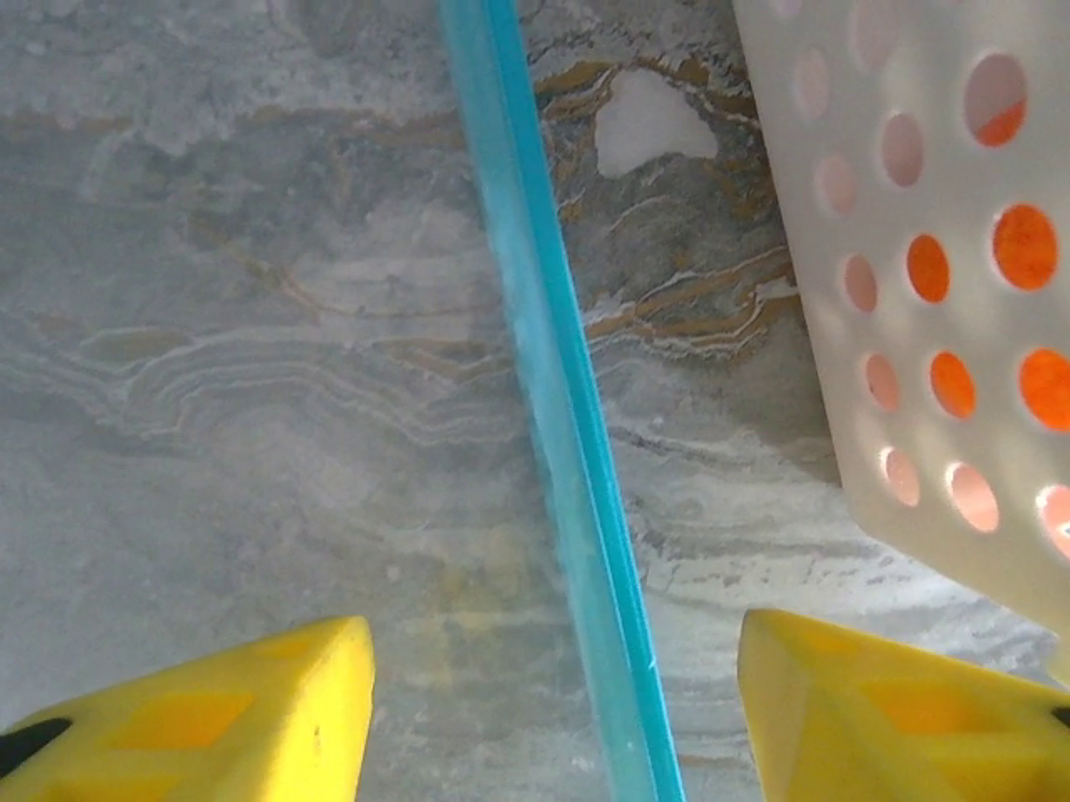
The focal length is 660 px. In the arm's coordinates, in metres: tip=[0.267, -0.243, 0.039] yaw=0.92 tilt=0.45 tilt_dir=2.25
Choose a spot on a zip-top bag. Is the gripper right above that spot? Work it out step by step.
Zip-top bag: at (544, 420)
Going straight down, the gripper lands at: (537, 600)
Gap right in the image ≈ 0.001 m
Gap up in the image ≈ 0.031 m
Image right, in the arm's axes = (cos(yaw), sin(yaw)) = (cos(0.92), sin(0.92)) = (0.606, 0.796)
Image up, in the arm's axes = (-sin(yaw), cos(yaw)) = (-0.796, 0.606)
Move = gap right × image right + gap up × image up = 0.001 × (0.606, 0.796) + 0.031 × (-0.796, 0.606) = (-0.024, 0.020) m
New position = tip + move = (0.267, -0.243) + (-0.024, 0.020) = (0.243, -0.223) m
Length of the move = √((-0.024)² + 0.020²) = 0.031 m
Lined up (within 0.02 m)? 0.031 ≥ 0.02, so no
